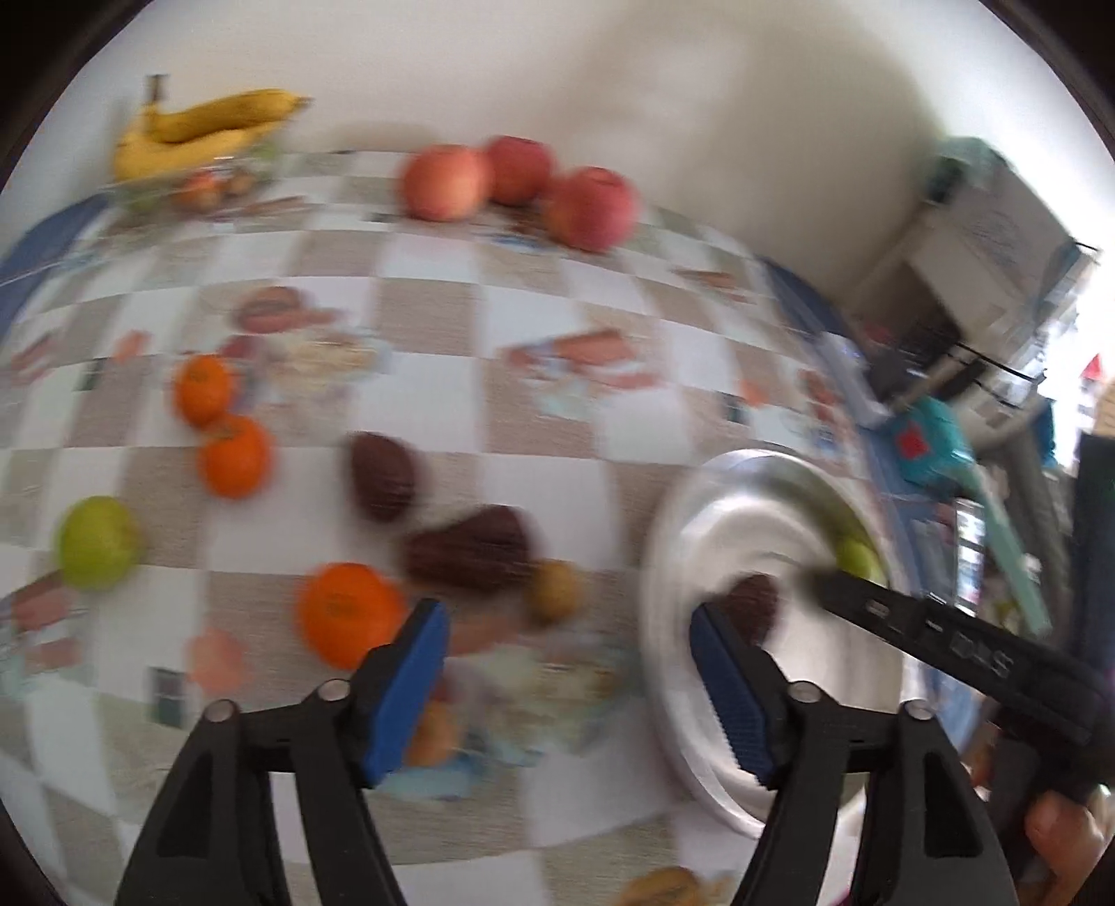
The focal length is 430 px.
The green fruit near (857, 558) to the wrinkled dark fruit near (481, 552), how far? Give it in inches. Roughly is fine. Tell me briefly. I get 10 inches.
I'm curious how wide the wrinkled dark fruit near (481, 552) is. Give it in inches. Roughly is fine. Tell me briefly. About 1 inch.
